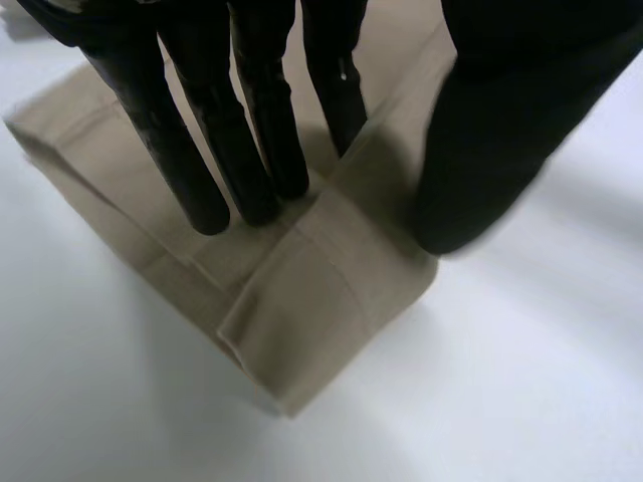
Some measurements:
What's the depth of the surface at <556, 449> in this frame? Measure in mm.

229

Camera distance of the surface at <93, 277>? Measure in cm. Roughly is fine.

27

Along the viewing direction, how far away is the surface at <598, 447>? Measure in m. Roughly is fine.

0.23

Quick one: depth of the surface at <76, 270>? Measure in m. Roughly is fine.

0.27

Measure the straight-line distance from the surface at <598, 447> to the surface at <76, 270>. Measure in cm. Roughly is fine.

35

